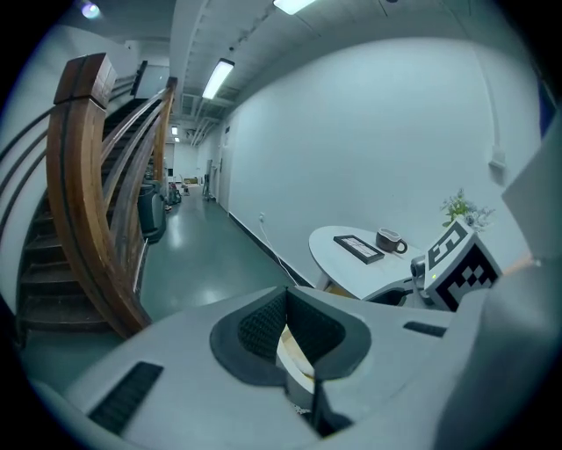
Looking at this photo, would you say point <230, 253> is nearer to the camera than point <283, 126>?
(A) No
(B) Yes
A
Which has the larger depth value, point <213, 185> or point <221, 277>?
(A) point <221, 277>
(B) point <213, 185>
B
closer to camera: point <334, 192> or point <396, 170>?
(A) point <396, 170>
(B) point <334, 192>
A
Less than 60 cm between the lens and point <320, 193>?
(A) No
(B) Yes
A
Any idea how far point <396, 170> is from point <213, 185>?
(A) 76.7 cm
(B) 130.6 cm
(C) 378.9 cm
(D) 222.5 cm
C
